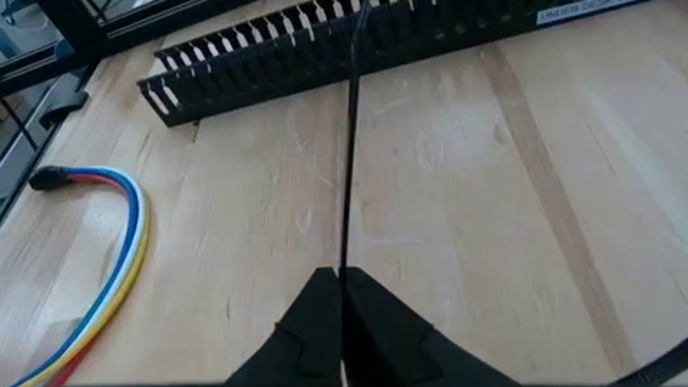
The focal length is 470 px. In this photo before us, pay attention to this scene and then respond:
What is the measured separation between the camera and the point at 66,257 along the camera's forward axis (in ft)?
1.027

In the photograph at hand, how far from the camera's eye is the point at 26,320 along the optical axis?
282 millimetres

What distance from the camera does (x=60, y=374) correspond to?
239mm

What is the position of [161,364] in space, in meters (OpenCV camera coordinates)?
(-0.095, 0.089, 0.229)

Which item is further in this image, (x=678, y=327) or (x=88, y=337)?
(x=88, y=337)

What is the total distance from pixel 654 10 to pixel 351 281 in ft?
0.999

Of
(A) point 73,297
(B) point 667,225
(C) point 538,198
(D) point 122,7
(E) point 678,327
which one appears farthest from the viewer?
(D) point 122,7

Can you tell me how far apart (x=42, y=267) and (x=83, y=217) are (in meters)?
0.048

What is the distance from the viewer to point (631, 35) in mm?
293

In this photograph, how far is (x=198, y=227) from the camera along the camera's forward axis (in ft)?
0.963

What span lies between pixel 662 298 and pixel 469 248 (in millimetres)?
75

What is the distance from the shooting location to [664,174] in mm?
222

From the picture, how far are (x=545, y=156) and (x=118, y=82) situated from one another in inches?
17.54

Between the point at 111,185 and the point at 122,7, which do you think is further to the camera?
the point at 122,7

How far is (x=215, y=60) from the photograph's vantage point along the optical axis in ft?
1.146

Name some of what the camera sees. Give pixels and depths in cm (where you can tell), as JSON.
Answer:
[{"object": "thin dark strip", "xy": [351, 116]}, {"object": "slotted channel", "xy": [422, 30], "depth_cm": 33.0}]

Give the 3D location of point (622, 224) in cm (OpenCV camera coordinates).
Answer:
(12.0, 1.4, 21.1)

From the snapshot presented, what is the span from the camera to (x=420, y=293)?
21.6 cm
